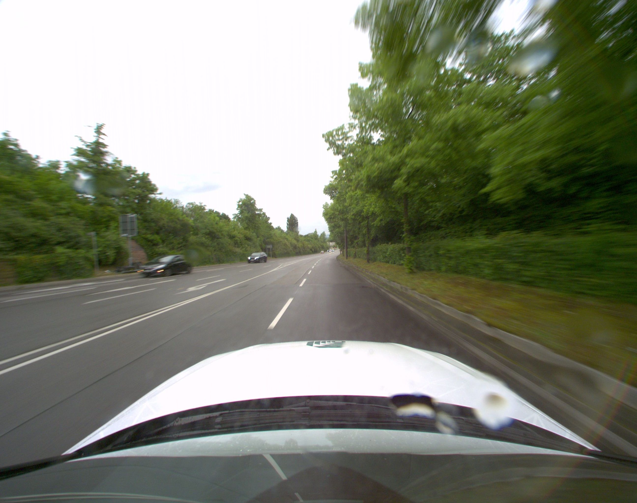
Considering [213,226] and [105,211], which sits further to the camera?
[213,226]

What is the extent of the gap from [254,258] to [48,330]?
100 ft

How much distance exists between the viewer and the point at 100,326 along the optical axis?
212 inches

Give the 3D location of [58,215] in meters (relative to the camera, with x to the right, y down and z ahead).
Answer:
(-16.87, -2.17, 15.23)

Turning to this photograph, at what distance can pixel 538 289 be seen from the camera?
15.8ft

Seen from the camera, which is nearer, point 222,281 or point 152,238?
point 222,281

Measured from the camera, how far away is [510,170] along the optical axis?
4.25 metres

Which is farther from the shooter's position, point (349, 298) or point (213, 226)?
point (213, 226)

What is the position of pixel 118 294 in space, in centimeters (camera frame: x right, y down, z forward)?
(-815, 174, 949)

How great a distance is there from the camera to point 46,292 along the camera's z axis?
10.3 meters

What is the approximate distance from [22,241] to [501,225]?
76.3 ft

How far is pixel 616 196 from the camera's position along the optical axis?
6.97 metres

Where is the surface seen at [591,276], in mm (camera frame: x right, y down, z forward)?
(4227, 418, 3758)

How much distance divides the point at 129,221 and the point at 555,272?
2327 cm

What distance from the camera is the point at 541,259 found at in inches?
187

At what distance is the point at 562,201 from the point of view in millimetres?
8584

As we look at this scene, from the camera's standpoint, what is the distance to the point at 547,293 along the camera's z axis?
14.9ft

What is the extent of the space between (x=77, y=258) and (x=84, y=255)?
65 centimetres

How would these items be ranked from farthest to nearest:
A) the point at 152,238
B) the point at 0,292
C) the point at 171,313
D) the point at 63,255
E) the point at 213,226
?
the point at 213,226, the point at 152,238, the point at 63,255, the point at 0,292, the point at 171,313

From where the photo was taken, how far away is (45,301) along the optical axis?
837 cm

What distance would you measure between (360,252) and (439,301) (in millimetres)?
19992

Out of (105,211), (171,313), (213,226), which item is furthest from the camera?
(213,226)

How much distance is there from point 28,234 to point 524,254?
70.0 ft
